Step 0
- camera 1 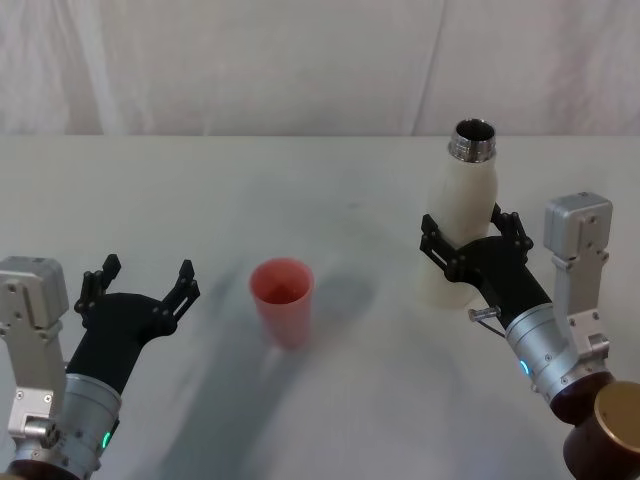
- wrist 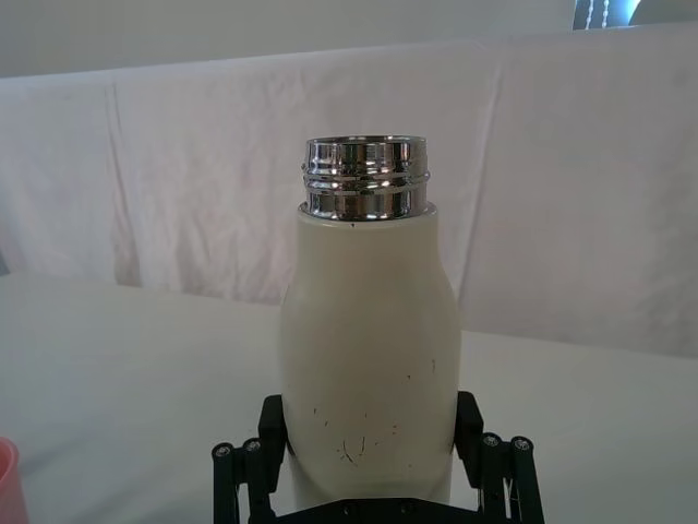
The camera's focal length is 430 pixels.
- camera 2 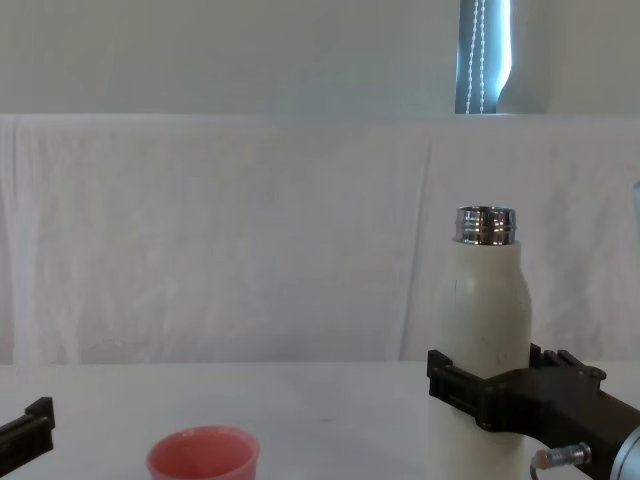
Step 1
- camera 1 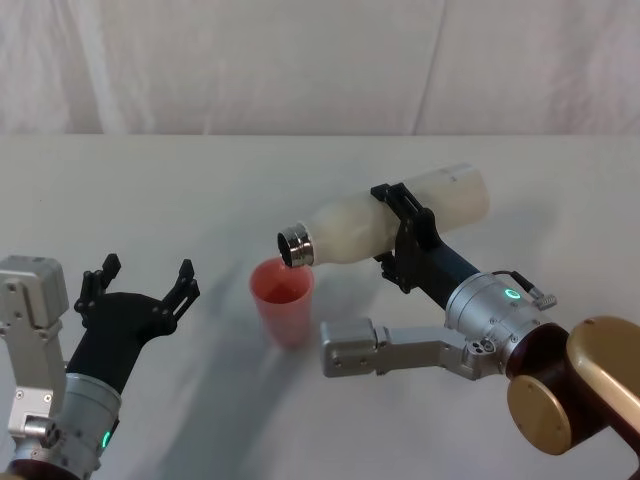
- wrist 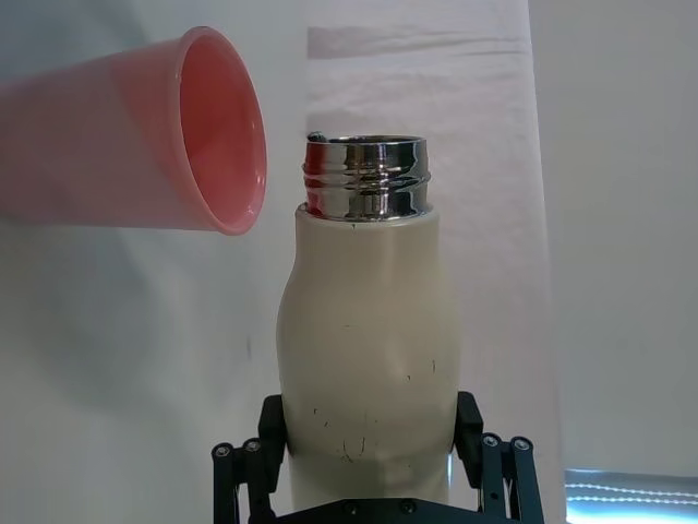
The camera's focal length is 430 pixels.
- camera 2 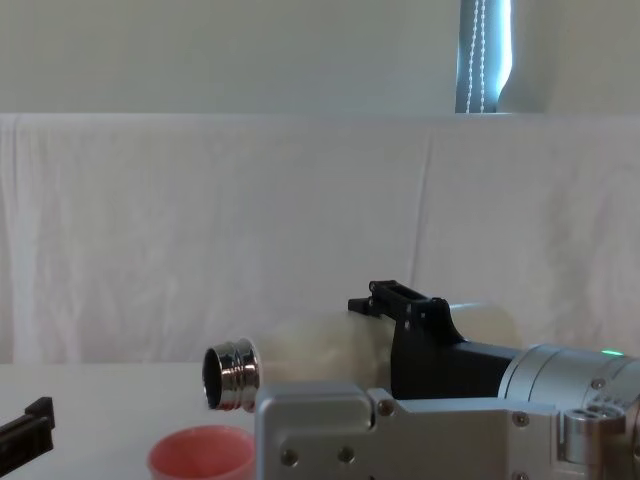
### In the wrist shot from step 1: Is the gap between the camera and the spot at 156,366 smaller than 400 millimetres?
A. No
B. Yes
B.

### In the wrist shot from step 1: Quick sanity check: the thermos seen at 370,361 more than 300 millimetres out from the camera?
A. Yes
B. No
B.

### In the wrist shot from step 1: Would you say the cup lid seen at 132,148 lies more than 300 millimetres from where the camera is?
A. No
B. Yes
A.

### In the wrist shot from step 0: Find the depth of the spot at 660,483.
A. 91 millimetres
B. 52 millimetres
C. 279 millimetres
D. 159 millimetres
C.

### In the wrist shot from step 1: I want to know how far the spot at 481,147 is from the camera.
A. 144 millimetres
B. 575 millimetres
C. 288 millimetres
B.

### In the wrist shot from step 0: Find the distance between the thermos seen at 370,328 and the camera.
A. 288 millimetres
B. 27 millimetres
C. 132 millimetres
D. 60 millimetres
C.

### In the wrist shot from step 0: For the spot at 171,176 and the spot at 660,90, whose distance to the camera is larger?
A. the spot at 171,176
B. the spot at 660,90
A.

